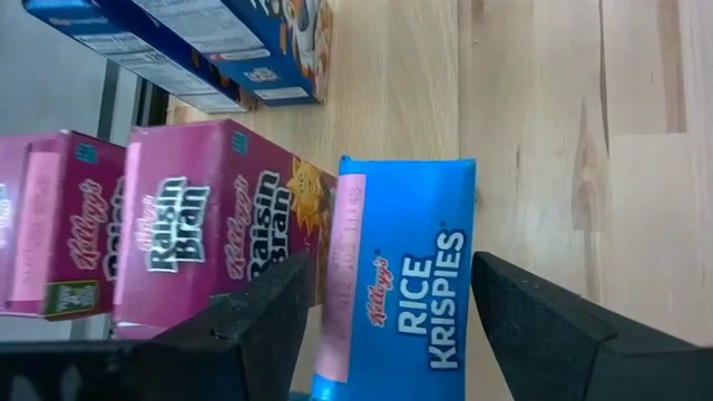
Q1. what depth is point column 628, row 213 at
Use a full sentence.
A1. The camera sees point column 628, row 213 at a depth of 9.0 inches.

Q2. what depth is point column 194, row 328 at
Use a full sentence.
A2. The camera sees point column 194, row 328 at a depth of 2.4 inches.

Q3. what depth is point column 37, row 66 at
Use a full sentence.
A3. The camera sees point column 37, row 66 at a depth of 66.8 inches.

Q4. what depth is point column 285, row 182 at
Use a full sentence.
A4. The camera sees point column 285, row 182 at a depth of 6.2 inches.

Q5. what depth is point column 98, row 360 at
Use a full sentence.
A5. The camera sees point column 98, row 360 at a depth of 1.4 inches.

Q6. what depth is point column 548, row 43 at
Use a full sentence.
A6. The camera sees point column 548, row 43 at a depth of 10.1 inches.

